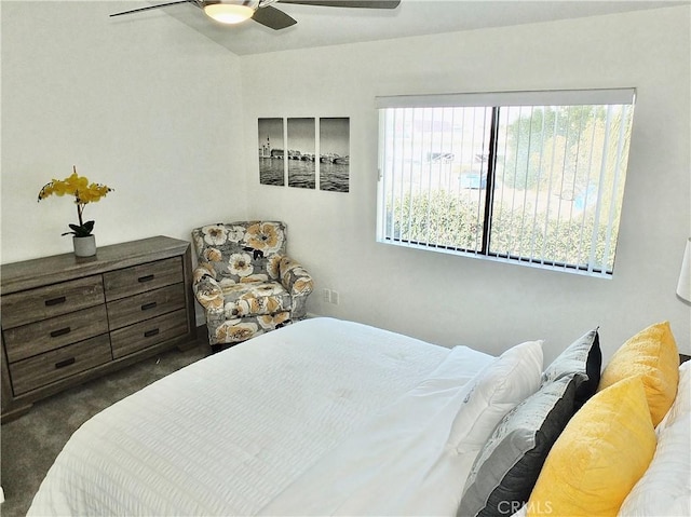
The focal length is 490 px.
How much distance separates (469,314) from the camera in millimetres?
3430

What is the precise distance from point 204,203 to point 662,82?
3376mm

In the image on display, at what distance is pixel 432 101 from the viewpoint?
3.24 m

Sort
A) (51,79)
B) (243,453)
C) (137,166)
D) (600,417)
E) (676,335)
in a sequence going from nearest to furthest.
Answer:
(600,417)
(243,453)
(676,335)
(51,79)
(137,166)

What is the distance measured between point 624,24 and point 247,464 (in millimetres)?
2771

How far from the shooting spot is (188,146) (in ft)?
13.2

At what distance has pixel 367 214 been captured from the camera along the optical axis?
379cm

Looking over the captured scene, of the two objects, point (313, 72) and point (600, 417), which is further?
point (313, 72)

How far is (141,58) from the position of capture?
362 cm

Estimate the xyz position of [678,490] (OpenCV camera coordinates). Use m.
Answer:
(0.72, 0.50, 1.05)

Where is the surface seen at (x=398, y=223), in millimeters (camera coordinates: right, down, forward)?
(407, -263, 3703)

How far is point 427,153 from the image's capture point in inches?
135

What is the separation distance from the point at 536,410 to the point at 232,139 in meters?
3.67

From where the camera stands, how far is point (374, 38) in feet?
11.2

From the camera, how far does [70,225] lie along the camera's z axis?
10.5ft

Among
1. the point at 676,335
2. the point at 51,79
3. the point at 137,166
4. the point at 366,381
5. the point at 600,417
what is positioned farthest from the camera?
the point at 137,166

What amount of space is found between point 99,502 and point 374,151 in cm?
278

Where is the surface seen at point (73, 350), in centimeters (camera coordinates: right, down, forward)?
(-172, 58, 309)

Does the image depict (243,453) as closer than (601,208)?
Yes

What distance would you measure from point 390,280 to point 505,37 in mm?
1828

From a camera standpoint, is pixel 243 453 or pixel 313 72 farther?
pixel 313 72

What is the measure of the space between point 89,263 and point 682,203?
3464 mm

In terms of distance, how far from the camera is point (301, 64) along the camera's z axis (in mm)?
3877
